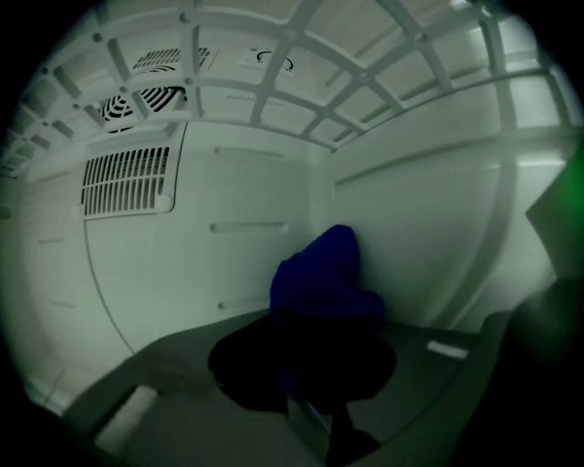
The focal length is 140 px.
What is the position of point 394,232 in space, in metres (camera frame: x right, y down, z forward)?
(0.056, -0.003, 0.069)

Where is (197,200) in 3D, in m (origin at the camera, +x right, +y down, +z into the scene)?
(-0.068, -0.025, 0.081)

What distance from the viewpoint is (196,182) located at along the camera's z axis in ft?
0.26

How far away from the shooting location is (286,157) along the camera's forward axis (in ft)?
0.34

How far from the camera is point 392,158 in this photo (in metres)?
0.06

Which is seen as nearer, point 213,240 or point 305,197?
point 213,240

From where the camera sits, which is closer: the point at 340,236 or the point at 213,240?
the point at 213,240

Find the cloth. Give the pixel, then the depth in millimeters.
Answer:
(324, 274), 98 millimeters

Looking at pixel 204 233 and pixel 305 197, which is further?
pixel 305 197

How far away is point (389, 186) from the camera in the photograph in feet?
0.23

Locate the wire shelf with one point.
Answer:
(319, 82)

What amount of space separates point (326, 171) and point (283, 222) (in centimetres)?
6.0

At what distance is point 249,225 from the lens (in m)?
0.10

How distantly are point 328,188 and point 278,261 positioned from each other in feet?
0.25

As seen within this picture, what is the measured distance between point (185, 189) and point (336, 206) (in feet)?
0.38

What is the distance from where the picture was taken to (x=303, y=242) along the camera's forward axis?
11.3 centimetres

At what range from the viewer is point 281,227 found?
10.5 cm

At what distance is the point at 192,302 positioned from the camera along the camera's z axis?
80mm
